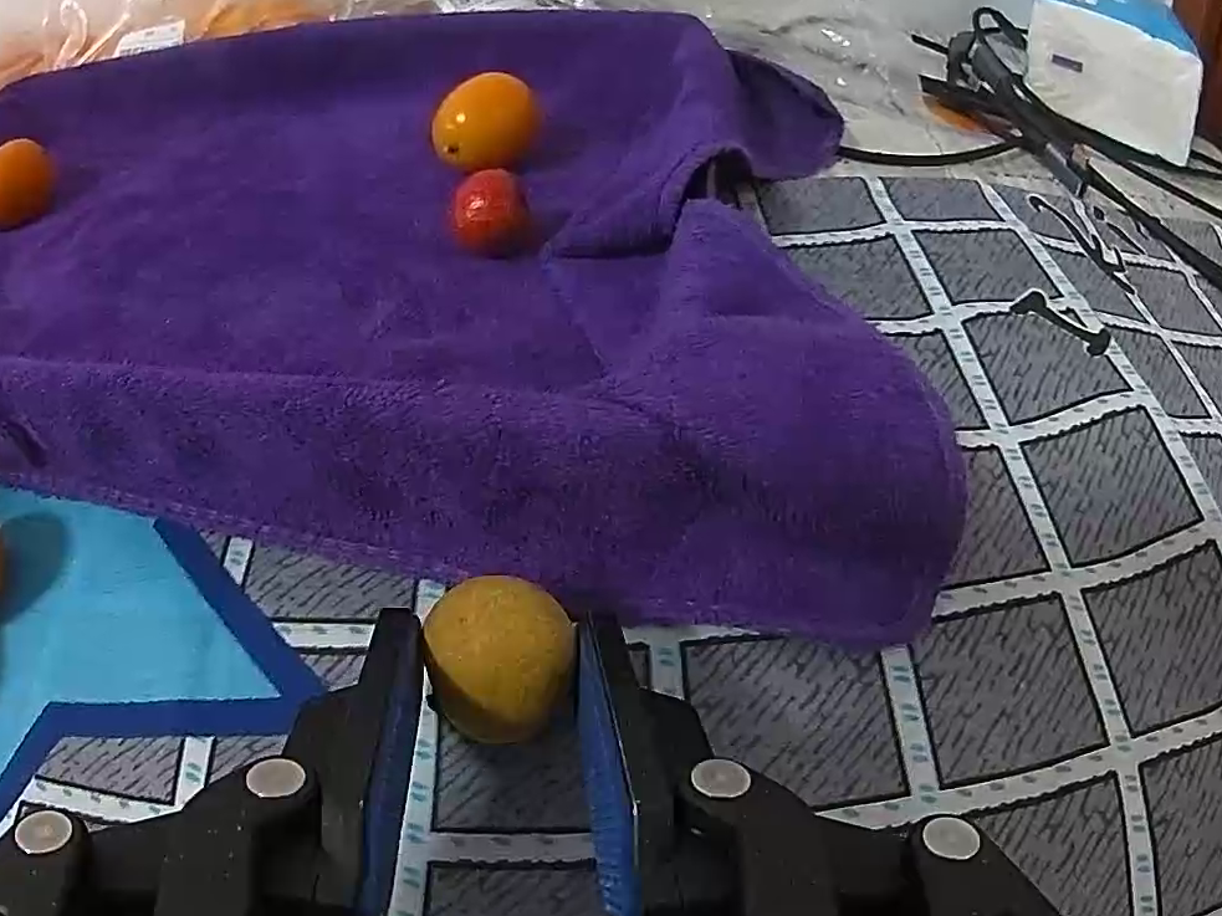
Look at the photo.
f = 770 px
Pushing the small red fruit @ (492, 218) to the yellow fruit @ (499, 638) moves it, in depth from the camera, closer
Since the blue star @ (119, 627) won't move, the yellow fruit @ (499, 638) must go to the left in the image to meet it.
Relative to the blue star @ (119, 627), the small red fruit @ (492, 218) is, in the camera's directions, 7.9 centimetres to the right, 9.6 centimetres up and 4.7 centimetres forward.
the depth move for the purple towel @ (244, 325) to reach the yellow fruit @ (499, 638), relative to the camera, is closer
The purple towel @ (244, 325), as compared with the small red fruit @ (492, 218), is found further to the left in the image.
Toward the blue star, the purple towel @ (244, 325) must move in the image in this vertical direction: down.
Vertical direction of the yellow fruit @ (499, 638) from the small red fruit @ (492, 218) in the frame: down
